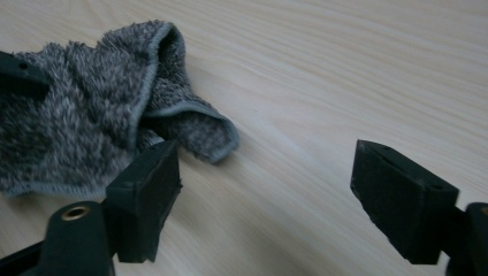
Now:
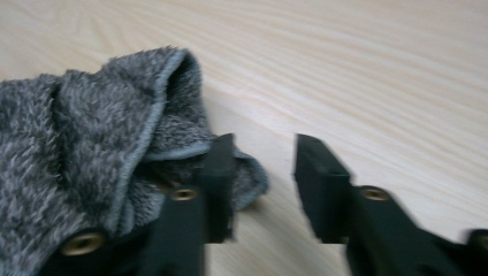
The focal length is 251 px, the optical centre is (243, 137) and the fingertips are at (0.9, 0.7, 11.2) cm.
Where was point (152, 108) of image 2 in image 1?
[147, 69]
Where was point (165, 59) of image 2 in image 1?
[154, 29]
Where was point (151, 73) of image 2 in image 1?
[144, 39]
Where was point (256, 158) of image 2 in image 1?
[230, 119]
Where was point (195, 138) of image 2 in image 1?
[180, 98]
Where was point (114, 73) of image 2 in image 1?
[110, 42]
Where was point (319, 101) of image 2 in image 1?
[285, 63]
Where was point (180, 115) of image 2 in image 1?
[167, 80]
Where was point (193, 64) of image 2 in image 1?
[177, 38]
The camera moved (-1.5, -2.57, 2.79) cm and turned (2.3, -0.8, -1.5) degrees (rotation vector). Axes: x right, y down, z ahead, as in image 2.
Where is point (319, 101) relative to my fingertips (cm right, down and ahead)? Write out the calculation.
In image 1: (285, 63)
Lens distortion: small
Corrected for the turn = (285, 63) rotated by (-2.3, 0.8, 1.5) degrees = (290, 75)
Parallax in x = 290 - 319 = -29 px
Pixels from centre = 290 - 243 = 47 px
Depth = (focal length * move right - pixels from centre * move ahead) / parallax = (251 * (-1.5) - 47 * 2.79) / (-29) = (-376.5 - 131.13) / (-29) = -507.63 / (-29) = 17.5 cm
Right of the camera = (x - centre x) * depth / focal length = (319 - 243) * 17.5 / 251 = 5.3 cm
Down from the camera = (y - centre y) * depth / focal length = (101 - 137) * 17.5 / 251 = -2.5 cm
From the fingertips = (right, down, depth) - fingertips = (5.3, -2.5, 17.5) - (0.9, 0.7, 11.2) = (4.4, -3.2, 6.3) cm
Between the fingers? no
